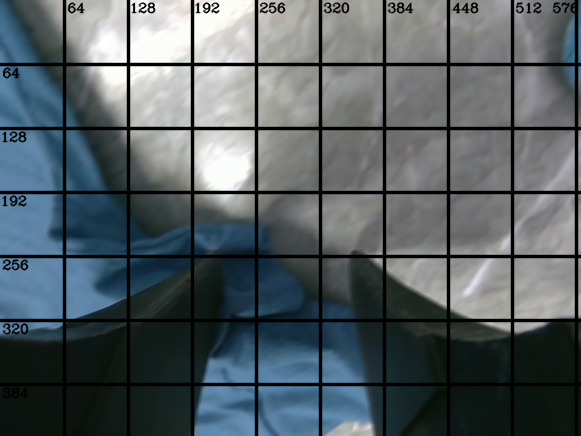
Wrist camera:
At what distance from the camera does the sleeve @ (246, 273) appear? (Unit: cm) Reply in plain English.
From the look of it, the sleeve @ (246, 273) is 16.0 cm from the camera.

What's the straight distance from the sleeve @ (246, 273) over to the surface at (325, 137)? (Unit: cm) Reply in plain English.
The vector from the sleeve @ (246, 273) to the surface at (325, 137) has a length of 7.0 cm.

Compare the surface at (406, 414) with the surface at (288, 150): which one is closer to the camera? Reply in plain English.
Looking at the surface at (406, 414) and the surface at (288, 150), what sits nearer the lens is the surface at (406, 414).

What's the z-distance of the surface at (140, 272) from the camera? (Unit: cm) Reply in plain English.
From the look of it, the surface at (140, 272) is 16.3 cm from the camera.

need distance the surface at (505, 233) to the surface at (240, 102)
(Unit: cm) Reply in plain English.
The distance of the surface at (505, 233) from the surface at (240, 102) is about 11.2 cm.

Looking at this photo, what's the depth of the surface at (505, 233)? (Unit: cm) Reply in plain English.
Looking through the camera, the surface at (505, 233) is about 13.8 cm away.

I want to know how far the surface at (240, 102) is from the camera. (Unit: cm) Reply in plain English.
The photo places the surface at (240, 102) at a depth of 12.6 cm.

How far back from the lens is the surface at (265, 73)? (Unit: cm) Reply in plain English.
The surface at (265, 73) appears at a camera distance of 11.9 cm.

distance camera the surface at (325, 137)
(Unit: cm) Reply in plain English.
The surface at (325, 137) is at a depth of 12.9 cm.

